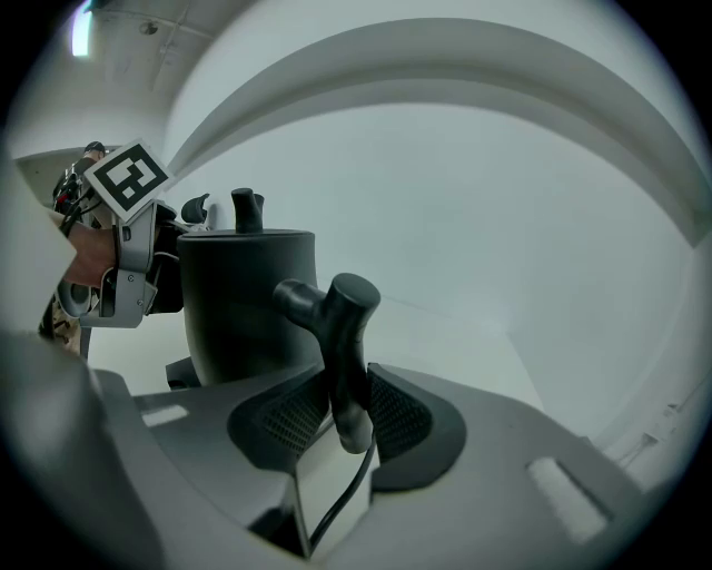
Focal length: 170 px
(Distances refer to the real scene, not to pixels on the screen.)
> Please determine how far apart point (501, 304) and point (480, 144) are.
Around 406mm
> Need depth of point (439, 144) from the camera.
Around 321mm
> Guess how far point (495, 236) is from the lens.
Around 326mm
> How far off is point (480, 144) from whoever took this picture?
Around 279mm
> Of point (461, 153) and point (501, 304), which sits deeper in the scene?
Point (501, 304)
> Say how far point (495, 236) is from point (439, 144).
Around 265mm
